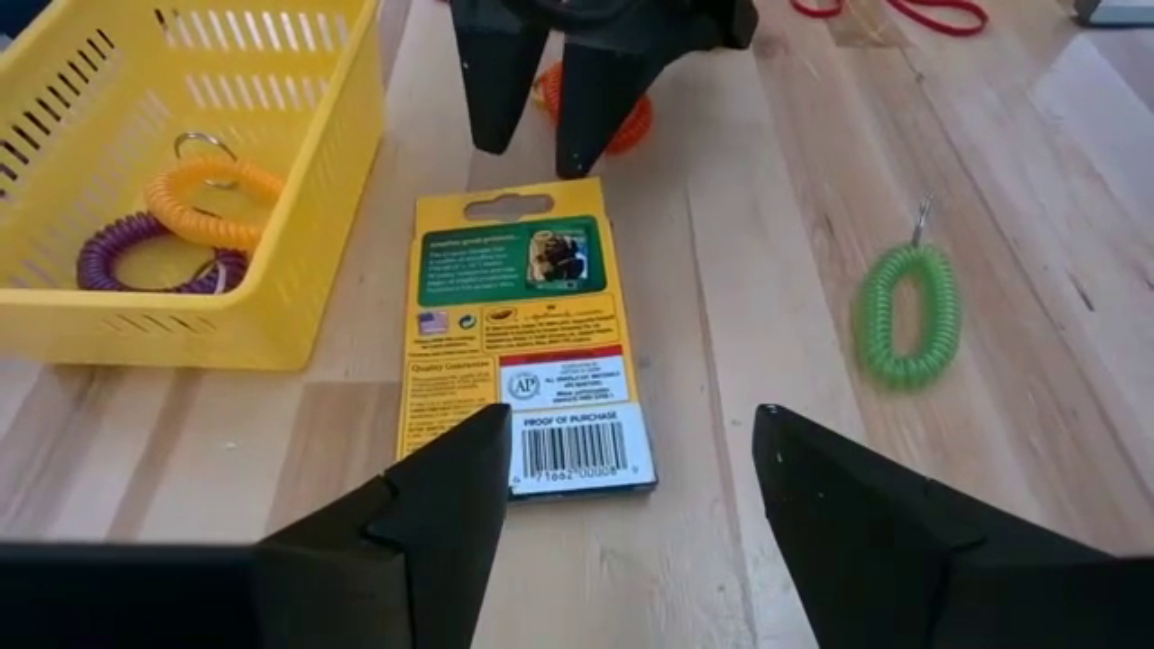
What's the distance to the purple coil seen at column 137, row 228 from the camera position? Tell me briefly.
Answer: Around 20.8 cm.
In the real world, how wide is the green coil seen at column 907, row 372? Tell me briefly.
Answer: Close to 3.5 cm.
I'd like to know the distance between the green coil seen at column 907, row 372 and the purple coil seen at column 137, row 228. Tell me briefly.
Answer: Somewhere around 27.0 cm.
